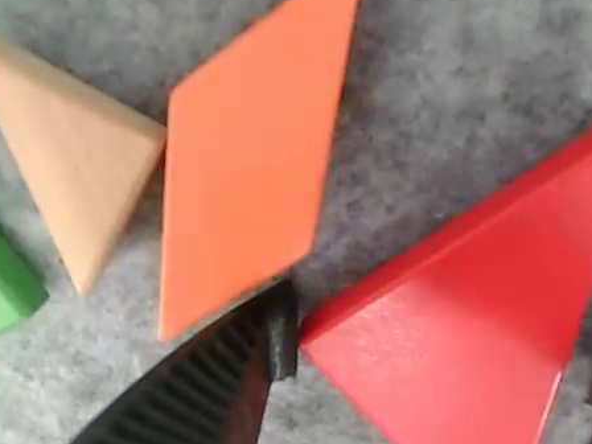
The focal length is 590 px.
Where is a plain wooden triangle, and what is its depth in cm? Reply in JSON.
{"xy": [68, 153], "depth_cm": 10.1}
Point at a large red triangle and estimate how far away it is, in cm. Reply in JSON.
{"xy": [484, 319], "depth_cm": 11.5}
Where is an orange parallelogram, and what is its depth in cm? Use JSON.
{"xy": [253, 148], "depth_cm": 10.2}
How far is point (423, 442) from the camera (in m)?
0.128
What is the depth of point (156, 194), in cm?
11.3
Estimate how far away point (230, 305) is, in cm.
12.5
